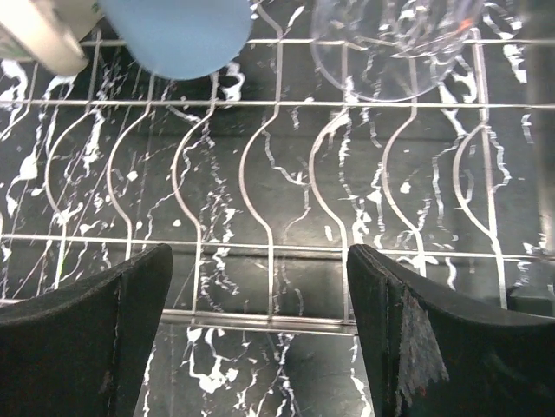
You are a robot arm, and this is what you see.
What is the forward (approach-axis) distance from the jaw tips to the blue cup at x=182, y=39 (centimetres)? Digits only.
10.4
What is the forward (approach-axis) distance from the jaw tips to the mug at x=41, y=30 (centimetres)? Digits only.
7.7
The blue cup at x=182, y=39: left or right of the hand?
left
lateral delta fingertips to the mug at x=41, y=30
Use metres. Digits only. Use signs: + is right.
-0.096
